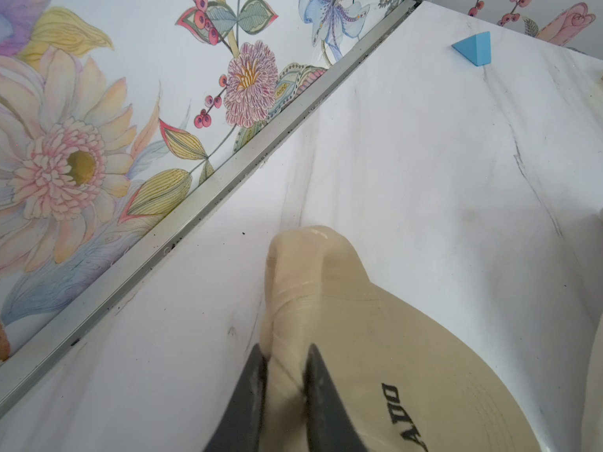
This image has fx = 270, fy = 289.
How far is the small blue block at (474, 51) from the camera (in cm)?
36.9
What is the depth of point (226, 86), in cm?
25.3
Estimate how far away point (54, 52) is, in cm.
13.8
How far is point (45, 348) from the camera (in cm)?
18.9
